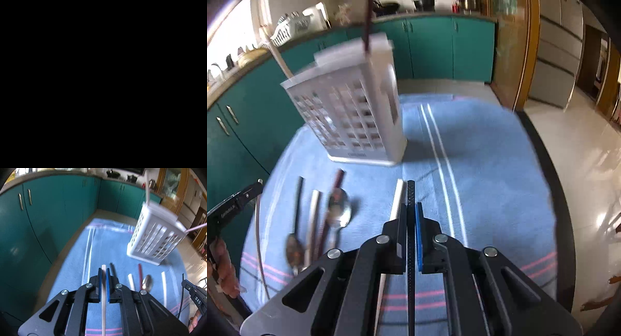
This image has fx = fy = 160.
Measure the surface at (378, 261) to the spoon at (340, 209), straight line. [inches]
5.9
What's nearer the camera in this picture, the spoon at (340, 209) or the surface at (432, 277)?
surface at (432, 277)
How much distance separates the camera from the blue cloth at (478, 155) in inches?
9.1
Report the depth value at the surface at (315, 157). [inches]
10.8
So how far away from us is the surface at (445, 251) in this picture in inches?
2.8
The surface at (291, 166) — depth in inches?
10.5
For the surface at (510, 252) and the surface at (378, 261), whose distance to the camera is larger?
surface at (510, 252)
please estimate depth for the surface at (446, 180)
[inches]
8.4
